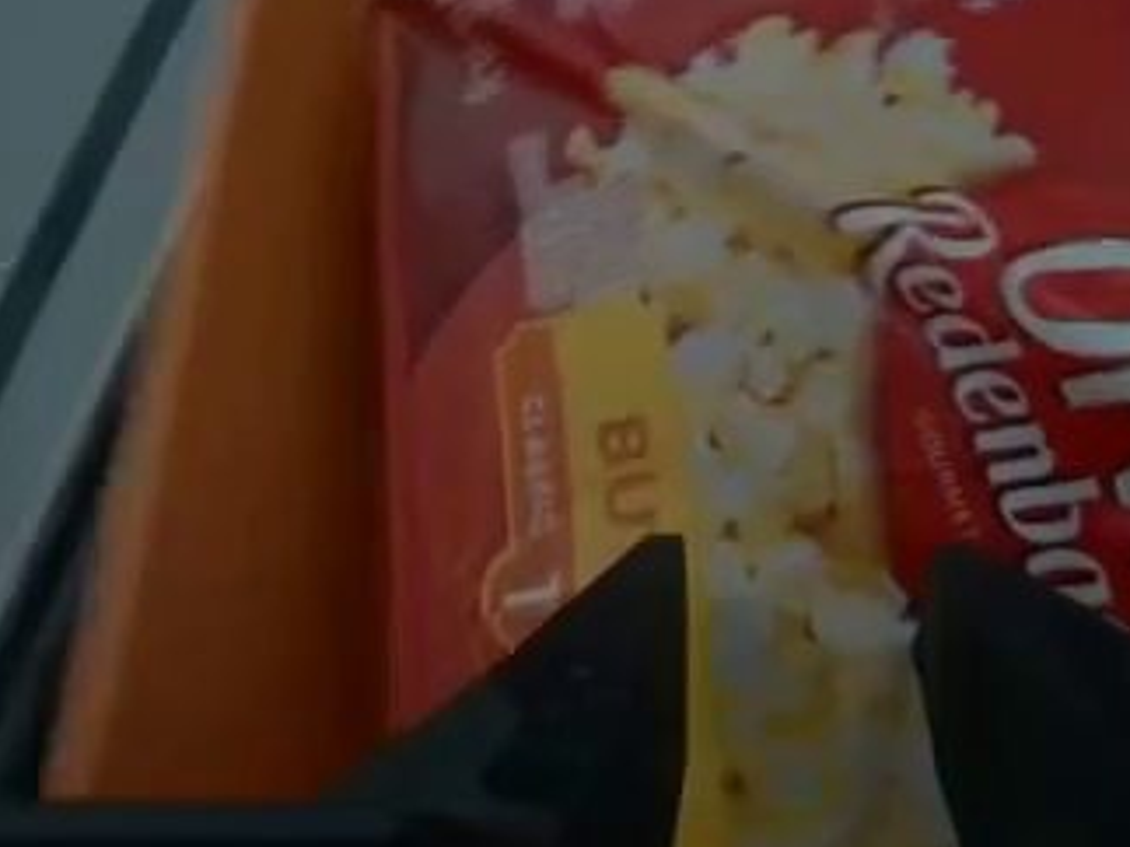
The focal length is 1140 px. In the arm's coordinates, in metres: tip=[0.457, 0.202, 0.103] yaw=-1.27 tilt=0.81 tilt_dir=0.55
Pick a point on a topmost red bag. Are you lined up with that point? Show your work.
Topmost red bag: pixel (991, 425)
Going straight down, the gripper lands at: (823, 598)
Gap right in the picture ≈ 0.017 m
Gap up in the picture ≈ 0.016 m
Picture right, in the arm's axes = (cos(yaw), sin(yaw)) = (cos(-1.27), sin(-1.27)) = (0.296, -0.955)
Picture up, in the arm's axes = (-sin(yaw), cos(yaw)) = (0.955, 0.296)
Move = gap right · picture right + gap up · picture up = 0.017 · (0.296, -0.955) + 0.016 · (0.955, 0.296) = (0.020, -0.011) m
Goal = tip + move = (0.457, 0.202) + (0.020, -0.011) = (0.477, 0.191) m
Length of the move = √(0.020² + (-0.011)²) = 0.023 m
Lined up (within 0.02 m)? 0.023 ≥ 0.02, so no
